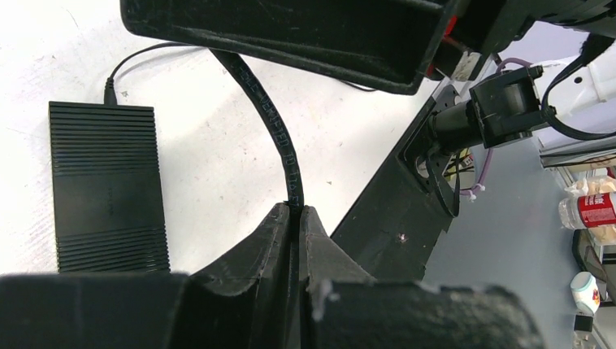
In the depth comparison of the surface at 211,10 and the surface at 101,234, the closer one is the surface at 211,10.
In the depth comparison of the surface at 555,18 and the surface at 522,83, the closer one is the surface at 555,18.
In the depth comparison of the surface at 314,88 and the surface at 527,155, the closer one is the surface at 314,88.
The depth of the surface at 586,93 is 390 millimeters.
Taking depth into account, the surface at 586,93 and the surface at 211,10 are 456 millimeters apart.
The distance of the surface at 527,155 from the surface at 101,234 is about 724 millimeters.
